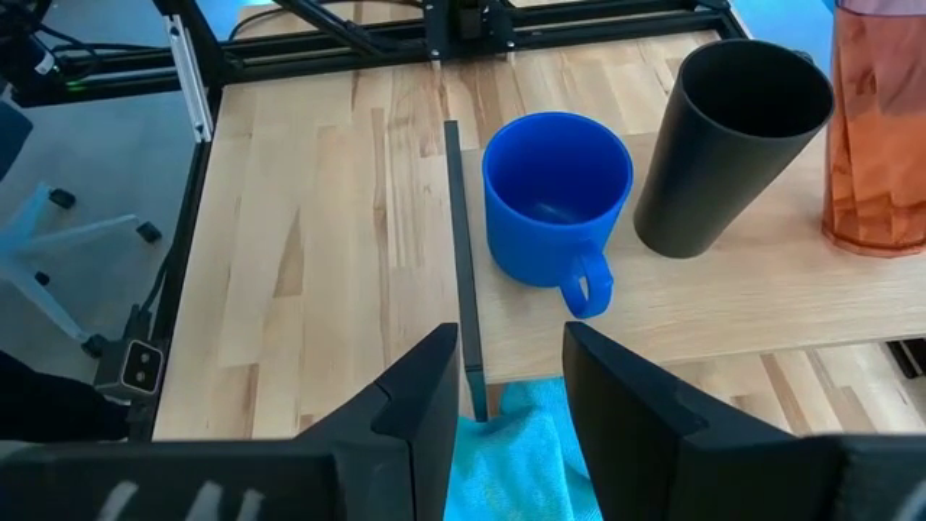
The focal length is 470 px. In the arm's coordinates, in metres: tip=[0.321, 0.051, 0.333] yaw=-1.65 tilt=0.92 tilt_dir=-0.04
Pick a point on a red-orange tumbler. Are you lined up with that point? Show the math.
Red-orange tumbler: pixel (876, 138)
Going straight down, the gripper lands at: (509, 490)
Error right in the picture ≈ 0.230 m
Error up in the picture ≈ 0.172 m
Picture right, in the arm's axes = (cos(yaw), sin(yaw)) = (cos(-1.65), sin(-1.65)) = (-0.079, -0.997)
Picture up, in the arm's axes = (-sin(yaw), cos(yaw)) = (0.997, -0.079)
Move = error right × picture right + error up × picture up = 0.230 × (-0.079, -0.997) + 0.172 × (0.997, -0.079) = (0.153, -0.243) m
New position = tip + move = (0.321, 0.051) + (0.153, -0.243) = (0.474, -0.192) m
Distance to move = √(0.153² + (-0.243)²) = 0.287 m
Lined up (within 0.02 m)? 0.287 ≥ 0.02, so no
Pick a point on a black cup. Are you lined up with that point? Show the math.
Black cup: pixel (731, 145)
Going straight down, the gripper lands at: (509, 490)
Error right in the picture ≈ 0.116 m
Error up in the picture ≈ 0.132 m
Picture right, in the arm's axes = (cos(yaw), sin(yaw)) = (cos(-1.65), sin(-1.65)) = (-0.079, -0.997)
Picture up, in the arm's axes = (-sin(yaw), cos(yaw)) = (0.997, -0.079)
Move = error right × picture right + error up × picture up = 0.116 × (-0.079, -0.997) + 0.132 × (0.997, -0.079) = (0.122, -0.126) m
New position = tip + move = (0.321, 0.051) + (0.122, -0.126) = (0.443, -0.075) m
Distance to move = √(0.122² + (-0.126)²) = 0.175 m
Lined up (within 0.02 m)? 0.175 ≥ 0.02, so no
